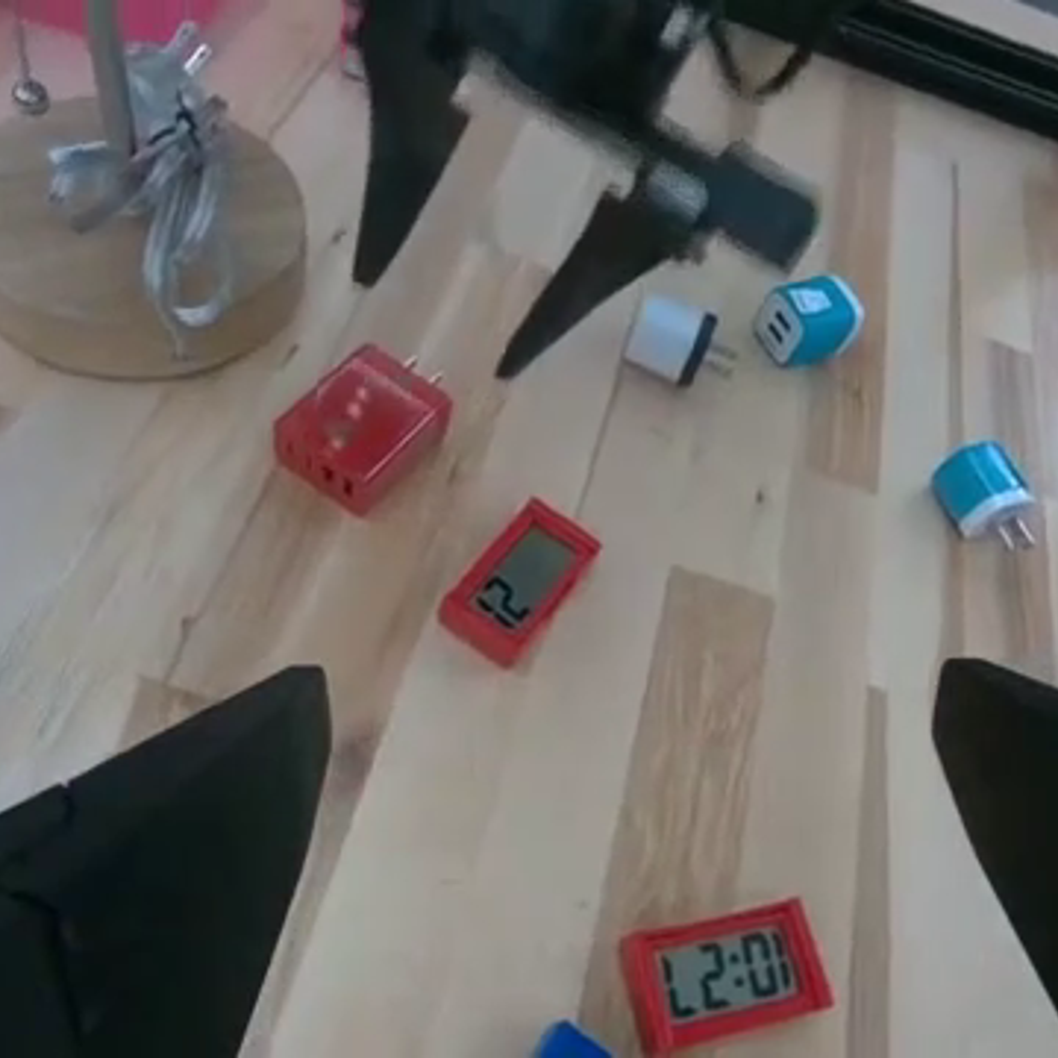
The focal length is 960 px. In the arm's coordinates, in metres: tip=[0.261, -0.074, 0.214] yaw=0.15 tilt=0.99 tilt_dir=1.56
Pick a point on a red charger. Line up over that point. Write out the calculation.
Red charger: at (365, 424)
Going straight down, the gripper lands at: (424, 1026)
Offset right in the picture ≈ -0.044 m
Offset up in the picture ≈ 0.207 m
Picture right, in the arm's axes = (cos(yaw), sin(yaw)) = (cos(0.15), sin(0.15)) = (0.989, 0.149)
Picture up, in the arm's axes = (-sin(yaw), cos(yaw)) = (-0.149, 0.989)
Move = offset right × picture right + offset up × picture up = -0.044 × (0.989, 0.149) + 0.207 × (-0.149, 0.989) = (-0.074, 0.198) m
Goal = tip + move = (0.261, -0.074) + (-0.074, 0.198) = (0.187, 0.124) m
Distance to move = √((-0.074)² + 0.198²) = 0.211 m
Lined up before moving (within 0.02 m)? 0.211 ≥ 0.02, so no
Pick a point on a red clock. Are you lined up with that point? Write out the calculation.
Red clock: at (724, 974)
Going straight down, the gripper lands at: (424, 1026)
Offset right in the picture ≈ 0.094 m
Offset up in the picture ≈ 0.016 m
Picture right, in the arm's axes = (cos(yaw), sin(yaw)) = (cos(0.15), sin(0.15)) = (0.989, 0.149)
Picture up, in the arm's axes = (-sin(yaw), cos(yaw)) = (-0.149, 0.989)
Move = offset right × picture right + offset up × picture up = 0.094 × (0.989, 0.149) + 0.016 × (-0.149, 0.989) = (0.091, 0.030) m
Goal = tip + move = (0.261, -0.074) + (0.091, 0.030) = (0.352, -0.044) m
Distance to move = √(0.091² + 0.030²) = 0.096 m
Lined up (within 0.02 m)? 0.096 ≥ 0.02, so no
